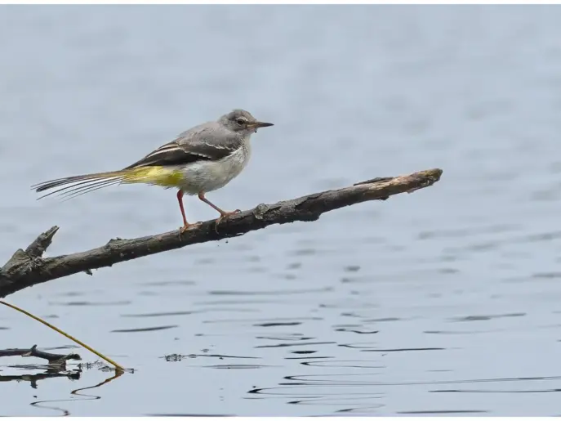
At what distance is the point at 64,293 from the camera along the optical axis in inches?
526

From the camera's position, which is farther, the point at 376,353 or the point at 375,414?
the point at 376,353

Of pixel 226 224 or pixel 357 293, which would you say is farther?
pixel 357 293

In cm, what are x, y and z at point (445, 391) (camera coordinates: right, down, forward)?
(132, 144, 940)

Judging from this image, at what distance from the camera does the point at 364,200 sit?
29.5ft

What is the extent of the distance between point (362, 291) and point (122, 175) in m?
3.75

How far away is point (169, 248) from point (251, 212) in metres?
0.73

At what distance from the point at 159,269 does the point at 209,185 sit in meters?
3.64

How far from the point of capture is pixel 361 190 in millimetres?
8894

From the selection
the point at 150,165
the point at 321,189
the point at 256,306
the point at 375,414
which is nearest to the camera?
the point at 375,414

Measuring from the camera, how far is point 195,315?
12.2 meters

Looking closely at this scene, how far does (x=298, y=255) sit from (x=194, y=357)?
14.2ft

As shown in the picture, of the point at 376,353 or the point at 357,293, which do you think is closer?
the point at 376,353

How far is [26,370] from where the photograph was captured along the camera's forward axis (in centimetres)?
1019

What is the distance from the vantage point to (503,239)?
14992mm

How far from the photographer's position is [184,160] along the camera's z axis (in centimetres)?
1068

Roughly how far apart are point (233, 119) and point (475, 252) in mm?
4336

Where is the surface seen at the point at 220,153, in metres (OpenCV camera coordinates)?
(-0.55, -0.53, 10.90)

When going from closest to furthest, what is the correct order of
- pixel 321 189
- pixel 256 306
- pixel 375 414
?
pixel 375 414 < pixel 256 306 < pixel 321 189

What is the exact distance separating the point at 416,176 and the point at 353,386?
6.06 ft

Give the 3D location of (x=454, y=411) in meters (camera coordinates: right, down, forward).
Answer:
(1.32, 1.52, 8.91)

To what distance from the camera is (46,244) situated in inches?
380

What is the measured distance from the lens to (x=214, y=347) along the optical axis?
10.9 m
